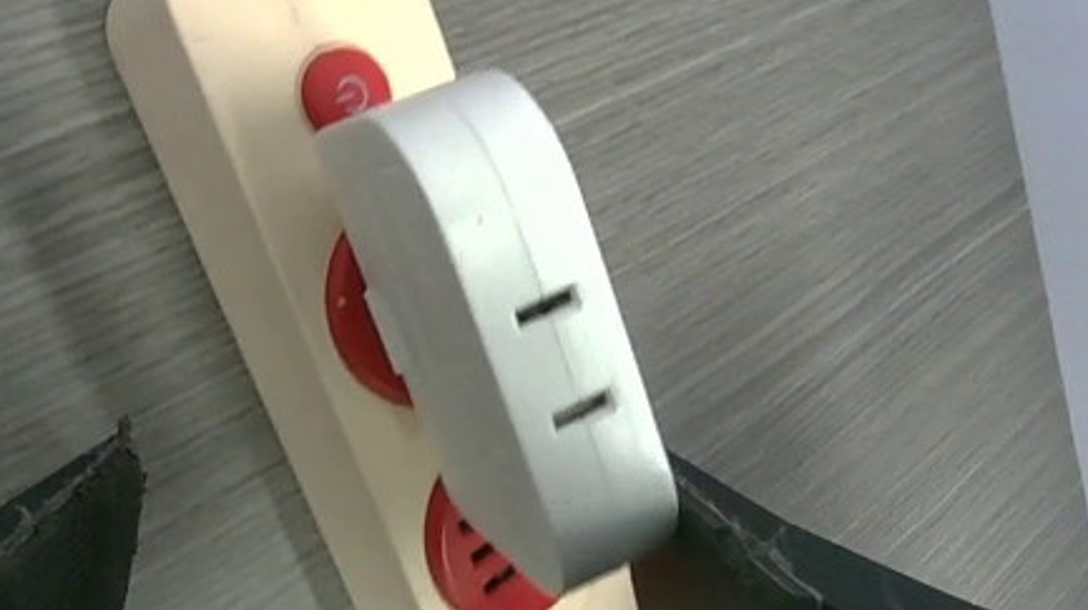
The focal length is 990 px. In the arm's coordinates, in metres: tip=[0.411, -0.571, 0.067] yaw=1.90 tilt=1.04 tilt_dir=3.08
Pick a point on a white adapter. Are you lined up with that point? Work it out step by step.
White adapter: pixel (496, 312)
Going straight down, the gripper lands at: (389, 470)
Error right in the picture ≈ -0.011 m (as if seen from straight overhead; perspective puts the point's pixel right of the landing spot)
Error up in the picture ≈ 0.021 m
Picture right, in the arm's axes = (cos(yaw), sin(yaw)) = (cos(1.90), sin(1.90)) = (-0.323, 0.946)
Picture up, in the arm's axes = (-sin(yaw), cos(yaw)) = (-0.946, -0.323)
Move = error right × picture right + error up × picture up = -0.011 × (-0.323, 0.946) + 0.021 × (-0.946, -0.323) = (-0.016, -0.017) m
New position = tip + move = (0.411, -0.571) + (-0.016, -0.017) = (0.395, -0.588) m
Distance to move = √((-0.016)² + (-0.017)²) = 0.023 m
Lined up (within 0.02 m)? 0.023 ≥ 0.02, so no
